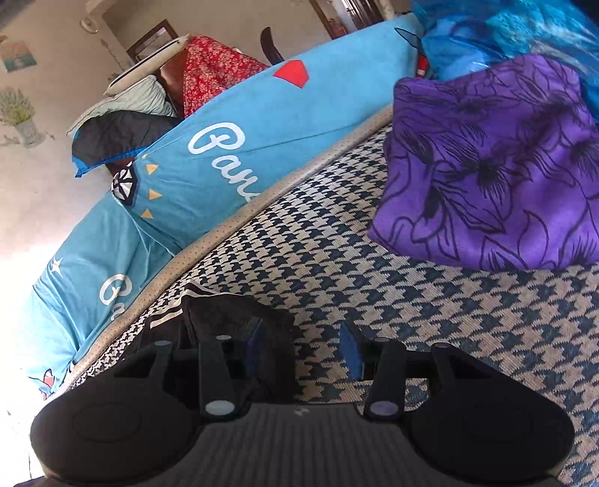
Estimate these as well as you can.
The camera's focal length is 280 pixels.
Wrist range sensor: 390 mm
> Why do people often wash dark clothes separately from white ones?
Dye from dark clothes can run and stain the white ones.
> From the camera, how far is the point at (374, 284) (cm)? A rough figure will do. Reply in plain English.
The estimated depth of the point at (374, 284) from the camera is 23 centimetres.
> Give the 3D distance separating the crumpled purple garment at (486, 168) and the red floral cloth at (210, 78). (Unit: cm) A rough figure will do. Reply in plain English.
The straight-line distance between the crumpled purple garment at (486, 168) and the red floral cloth at (210, 78) is 113 centimetres.
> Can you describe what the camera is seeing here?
The view is tilted and shows a surface covered in a dark and light patterned fabric, with a purple cloth and a black garment lying on it. Along its edge runs a light blue printed fabric with white lettering, and more cloths are piled behind it. The black gripper is at the bottom of the picture.
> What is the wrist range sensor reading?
The wrist range sensor reads 390 mm.
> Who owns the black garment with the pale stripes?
The photo can't tell me that.
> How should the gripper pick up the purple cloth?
Pinch a loose fold or edge of it gently and lift slowly so it doesn't snag or drag.
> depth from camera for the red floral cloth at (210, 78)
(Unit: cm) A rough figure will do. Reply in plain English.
The z-distance from the camera to the red floral cloth at (210, 78) is 92 centimetres.
